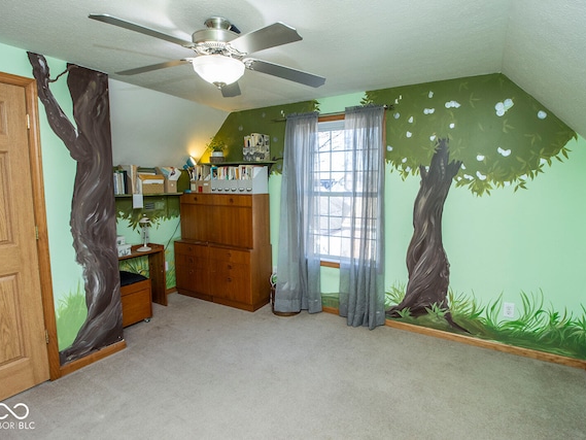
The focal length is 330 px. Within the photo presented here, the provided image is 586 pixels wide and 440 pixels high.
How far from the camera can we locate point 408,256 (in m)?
3.10

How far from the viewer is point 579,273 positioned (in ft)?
8.06

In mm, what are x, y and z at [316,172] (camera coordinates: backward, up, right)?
(-3484, 499, 252)

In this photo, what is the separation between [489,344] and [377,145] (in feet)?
6.52

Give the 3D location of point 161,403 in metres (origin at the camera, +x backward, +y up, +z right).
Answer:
(-2.18, -1.19, -0.85)

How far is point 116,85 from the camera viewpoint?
2912 millimetres

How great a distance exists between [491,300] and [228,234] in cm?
269

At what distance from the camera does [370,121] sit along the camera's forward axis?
3.08 m

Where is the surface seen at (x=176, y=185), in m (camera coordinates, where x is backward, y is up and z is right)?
(-4.10, 0.42, -1.42)

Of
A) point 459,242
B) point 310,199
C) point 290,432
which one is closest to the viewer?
point 290,432

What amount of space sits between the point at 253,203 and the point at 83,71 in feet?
5.99

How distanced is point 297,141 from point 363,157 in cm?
77

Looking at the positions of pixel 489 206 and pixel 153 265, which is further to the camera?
pixel 153 265

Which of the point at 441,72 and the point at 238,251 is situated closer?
the point at 441,72

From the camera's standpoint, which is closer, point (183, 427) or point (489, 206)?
point (183, 427)

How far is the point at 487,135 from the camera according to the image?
266cm

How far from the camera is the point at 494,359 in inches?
102

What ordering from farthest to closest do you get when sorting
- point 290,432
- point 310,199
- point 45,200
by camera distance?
point 310,199 > point 45,200 > point 290,432

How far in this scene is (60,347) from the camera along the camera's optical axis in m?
2.51

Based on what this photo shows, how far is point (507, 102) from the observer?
2.56m

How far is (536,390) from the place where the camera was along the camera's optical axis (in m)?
2.21

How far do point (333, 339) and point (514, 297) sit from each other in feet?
5.14

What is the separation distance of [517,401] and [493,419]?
0.30 metres
